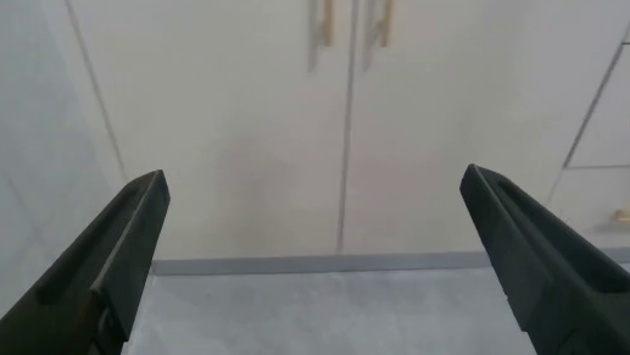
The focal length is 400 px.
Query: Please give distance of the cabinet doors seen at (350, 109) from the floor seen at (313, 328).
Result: 44.4 cm.
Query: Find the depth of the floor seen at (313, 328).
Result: 78.7 cm.
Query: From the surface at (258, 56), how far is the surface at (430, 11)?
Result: 23.2 cm.
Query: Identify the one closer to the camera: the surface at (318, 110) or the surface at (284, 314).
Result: The surface at (318, 110).
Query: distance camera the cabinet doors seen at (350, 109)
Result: 60.9 cm.
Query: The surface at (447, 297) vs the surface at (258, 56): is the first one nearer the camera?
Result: No.
